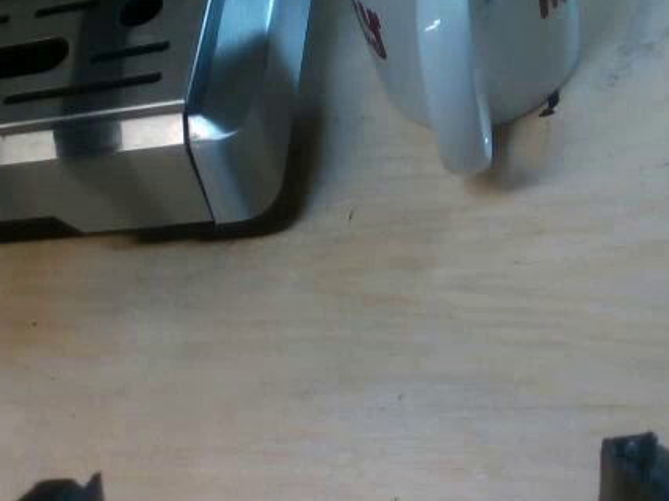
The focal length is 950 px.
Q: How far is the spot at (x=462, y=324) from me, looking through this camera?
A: Roughly 0.325 meters.
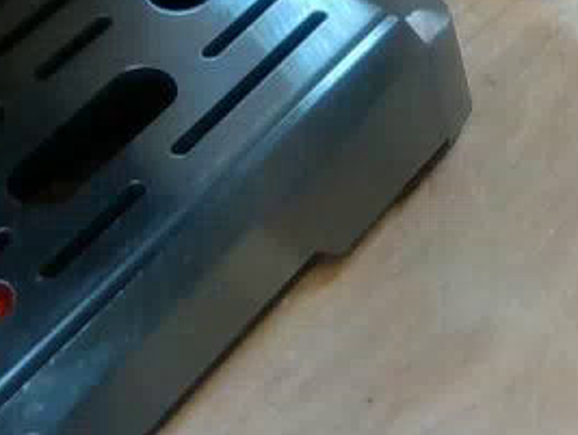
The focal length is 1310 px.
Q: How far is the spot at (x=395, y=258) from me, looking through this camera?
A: Roughly 0.398 meters.
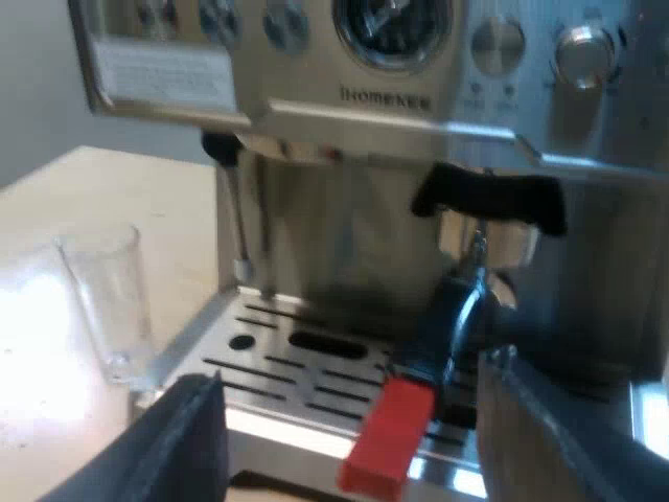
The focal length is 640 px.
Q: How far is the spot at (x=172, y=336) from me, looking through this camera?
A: Roughly 0.533 meters.
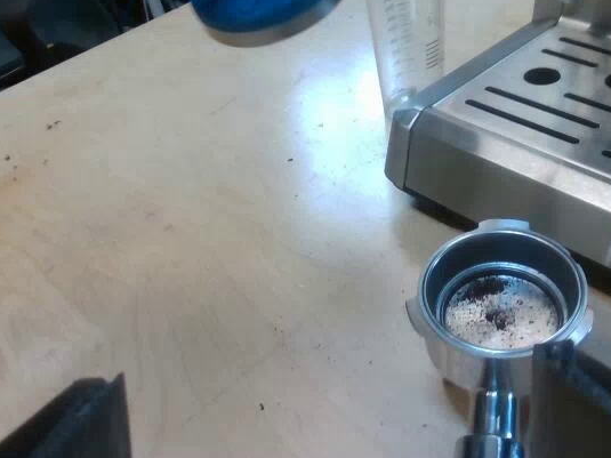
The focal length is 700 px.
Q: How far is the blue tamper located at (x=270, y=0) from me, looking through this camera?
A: Roughly 0.201 meters.
